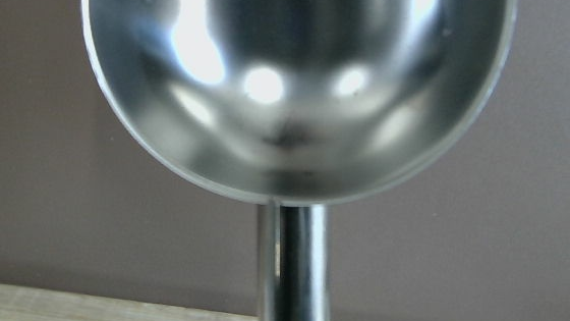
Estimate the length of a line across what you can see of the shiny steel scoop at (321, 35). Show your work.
Real size ≈ 12.3 cm
Endpoints: (84, 35), (510, 35)
Size in pixels = 510 − 84 = 426 px
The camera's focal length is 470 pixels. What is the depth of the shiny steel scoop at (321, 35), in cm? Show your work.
Depth = focal length × real size / size in pixels = 470 × 12.3 / 426 = 13.6 cm
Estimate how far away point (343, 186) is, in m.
0.120
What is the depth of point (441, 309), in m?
0.222
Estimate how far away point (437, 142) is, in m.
0.129
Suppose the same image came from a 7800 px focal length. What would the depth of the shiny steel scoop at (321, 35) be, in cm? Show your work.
Depth = focal length × real size / size in pixels = 7800 × 12.3 / 426 = 225.2 cm
